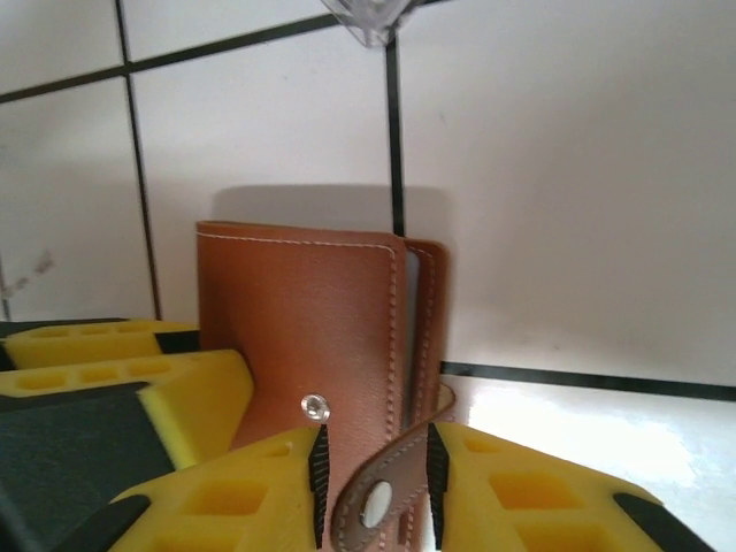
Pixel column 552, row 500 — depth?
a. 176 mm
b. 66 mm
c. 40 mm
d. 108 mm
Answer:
b
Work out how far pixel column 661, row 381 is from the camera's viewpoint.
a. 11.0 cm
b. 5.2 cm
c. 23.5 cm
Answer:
a
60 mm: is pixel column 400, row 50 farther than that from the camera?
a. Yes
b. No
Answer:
a
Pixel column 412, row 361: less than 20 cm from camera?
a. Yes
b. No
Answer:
a
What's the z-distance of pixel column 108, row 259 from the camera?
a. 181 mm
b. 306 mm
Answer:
a
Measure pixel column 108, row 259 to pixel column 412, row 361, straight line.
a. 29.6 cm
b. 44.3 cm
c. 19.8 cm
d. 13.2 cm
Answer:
d
